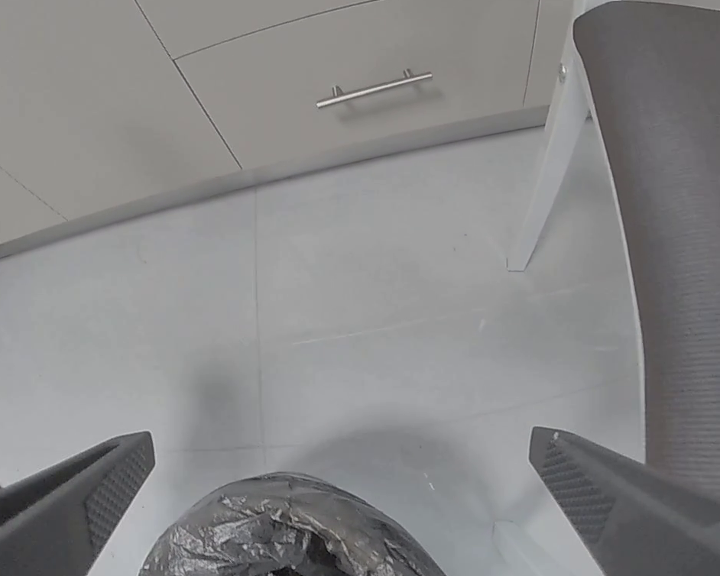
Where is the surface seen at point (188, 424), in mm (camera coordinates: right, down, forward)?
(-261, 215, 570)

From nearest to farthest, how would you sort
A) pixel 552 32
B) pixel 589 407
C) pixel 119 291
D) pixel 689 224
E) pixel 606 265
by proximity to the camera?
pixel 689 224, pixel 552 32, pixel 589 407, pixel 606 265, pixel 119 291

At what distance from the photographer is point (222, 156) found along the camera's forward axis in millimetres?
562

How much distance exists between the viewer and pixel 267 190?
2.345 feet

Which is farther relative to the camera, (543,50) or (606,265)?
(606,265)

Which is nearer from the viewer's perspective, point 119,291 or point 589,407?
point 589,407

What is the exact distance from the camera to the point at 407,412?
0.531 meters

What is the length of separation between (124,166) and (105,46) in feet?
0.718

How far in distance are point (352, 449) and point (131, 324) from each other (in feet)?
1.473

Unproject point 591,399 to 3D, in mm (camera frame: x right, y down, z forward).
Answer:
(313, 155, 492)

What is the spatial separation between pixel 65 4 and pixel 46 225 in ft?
1.604

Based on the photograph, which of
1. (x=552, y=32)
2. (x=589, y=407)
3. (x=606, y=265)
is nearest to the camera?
(x=552, y=32)

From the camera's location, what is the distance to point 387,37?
41.3 centimetres

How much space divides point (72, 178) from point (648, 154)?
72.0 cm

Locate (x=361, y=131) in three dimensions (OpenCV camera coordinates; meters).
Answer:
(0.004, -0.231, 0.555)

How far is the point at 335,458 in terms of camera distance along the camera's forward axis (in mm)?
522

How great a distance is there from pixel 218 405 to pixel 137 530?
246mm

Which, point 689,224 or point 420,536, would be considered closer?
point 689,224

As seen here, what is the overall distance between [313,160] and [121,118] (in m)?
0.331

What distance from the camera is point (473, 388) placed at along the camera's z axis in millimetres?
527

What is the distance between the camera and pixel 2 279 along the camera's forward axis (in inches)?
29.94

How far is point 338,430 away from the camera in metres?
0.537

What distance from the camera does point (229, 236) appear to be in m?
0.690
